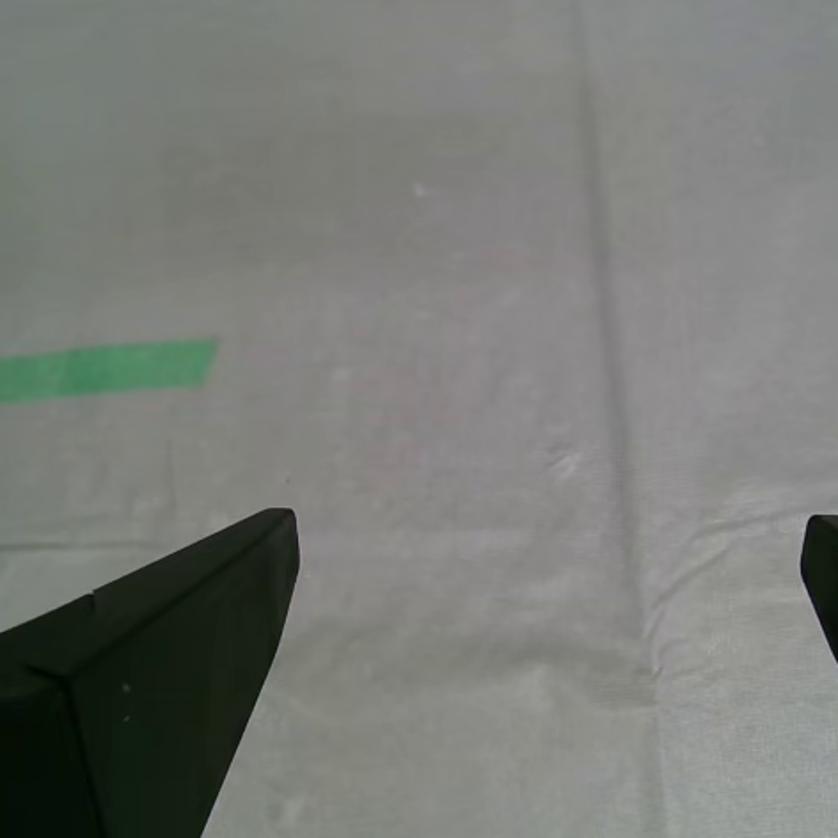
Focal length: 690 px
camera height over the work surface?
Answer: The camera is at 27.8 centimetres.
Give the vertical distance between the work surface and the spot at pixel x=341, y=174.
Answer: It's 0.0 centimetres up.
